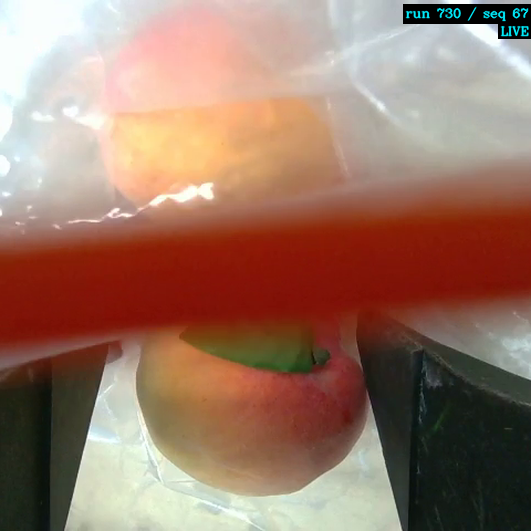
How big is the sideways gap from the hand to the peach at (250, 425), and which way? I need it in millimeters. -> right by 5 mm
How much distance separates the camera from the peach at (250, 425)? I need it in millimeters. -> 117 mm
